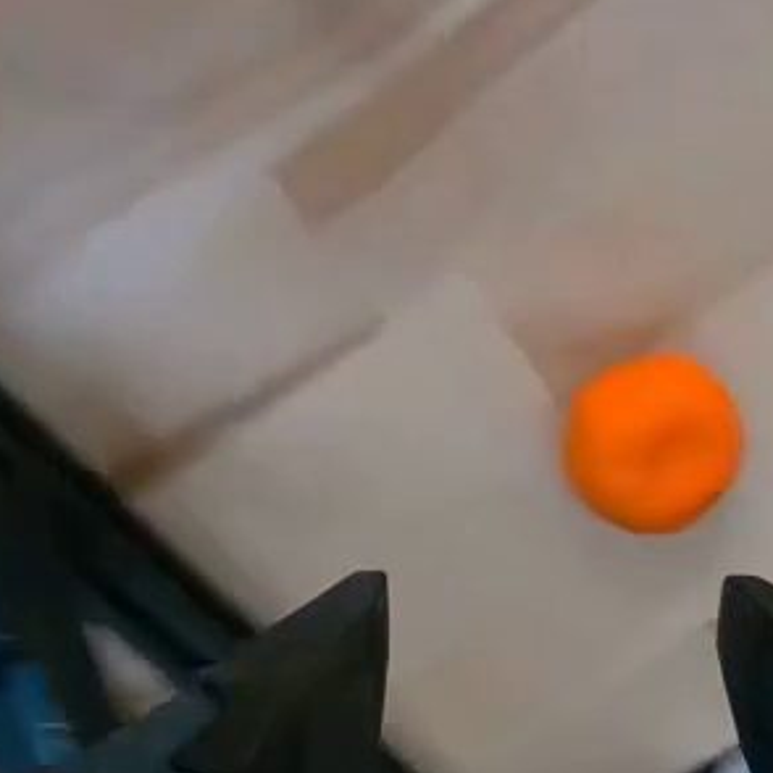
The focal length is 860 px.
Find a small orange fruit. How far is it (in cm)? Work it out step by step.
Pixel: (650, 443)
Edge pixels: (561, 443), (742, 443)
Size in pixels = 742 - 561 = 181 px
Real size ~ 4.4 cm
Depth = focal length * real size / size in pixels = 860 * 4.4 / 181 = 20.9 cm
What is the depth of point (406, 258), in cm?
20.3
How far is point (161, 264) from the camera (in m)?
0.198
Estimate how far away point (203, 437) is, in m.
0.219
